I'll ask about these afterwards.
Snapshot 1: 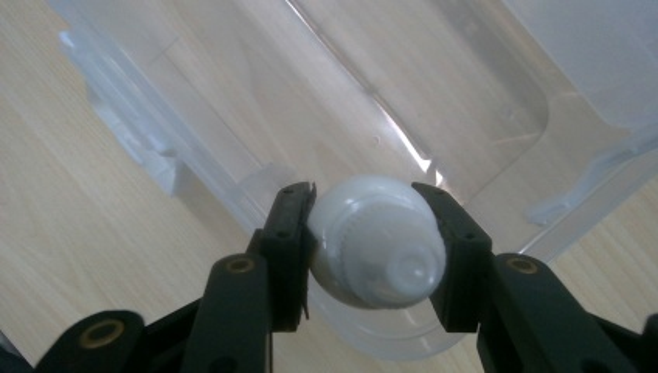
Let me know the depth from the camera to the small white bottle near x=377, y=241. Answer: ~71 mm
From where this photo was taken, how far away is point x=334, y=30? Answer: ~226 mm
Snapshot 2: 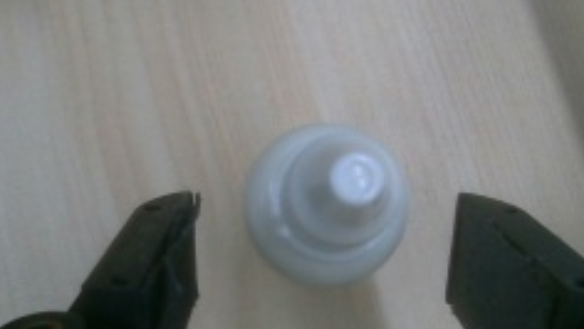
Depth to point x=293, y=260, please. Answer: ~141 mm
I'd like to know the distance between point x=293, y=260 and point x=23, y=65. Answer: ~94 mm
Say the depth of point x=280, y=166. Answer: ~146 mm
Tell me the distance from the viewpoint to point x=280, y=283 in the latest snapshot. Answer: ~145 mm
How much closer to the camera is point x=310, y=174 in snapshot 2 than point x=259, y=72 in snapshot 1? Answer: 90 mm
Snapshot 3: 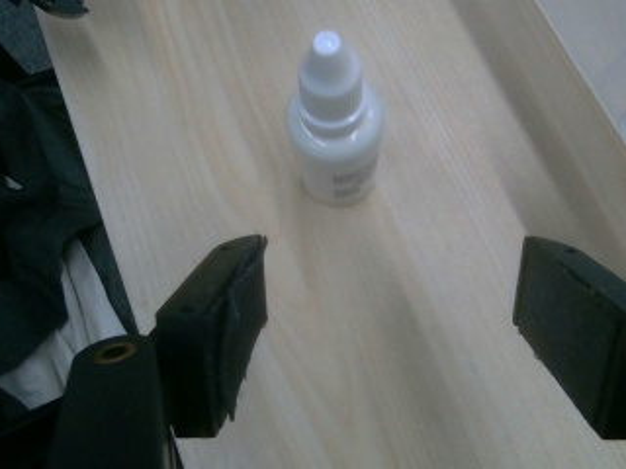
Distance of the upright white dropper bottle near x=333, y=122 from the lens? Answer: ~123 mm
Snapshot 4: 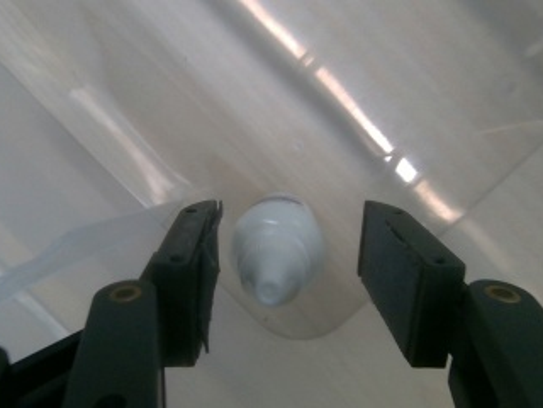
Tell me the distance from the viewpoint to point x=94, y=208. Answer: ~171 mm
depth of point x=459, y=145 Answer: ~164 mm
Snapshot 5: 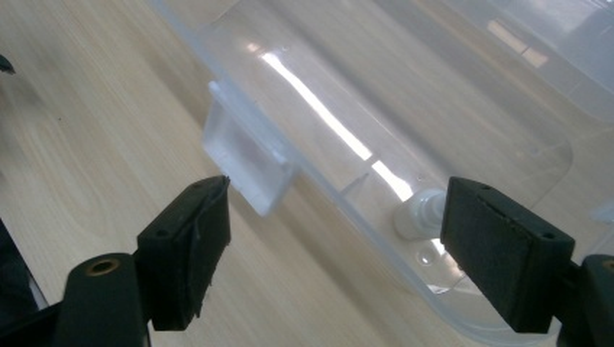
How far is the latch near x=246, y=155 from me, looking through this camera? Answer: ~196 mm
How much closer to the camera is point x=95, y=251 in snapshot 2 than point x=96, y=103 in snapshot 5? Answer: 138 mm
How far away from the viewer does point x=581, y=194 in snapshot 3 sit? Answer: ~167 mm
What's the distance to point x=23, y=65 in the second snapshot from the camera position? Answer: ~150 mm
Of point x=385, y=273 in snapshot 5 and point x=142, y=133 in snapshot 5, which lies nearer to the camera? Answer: Point x=385, y=273 in snapshot 5
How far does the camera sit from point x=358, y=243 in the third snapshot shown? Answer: ~172 mm
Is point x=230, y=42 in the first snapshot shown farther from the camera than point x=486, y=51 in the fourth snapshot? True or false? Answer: True
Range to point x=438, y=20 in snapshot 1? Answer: ~225 mm
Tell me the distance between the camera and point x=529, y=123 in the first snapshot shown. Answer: ~227 mm
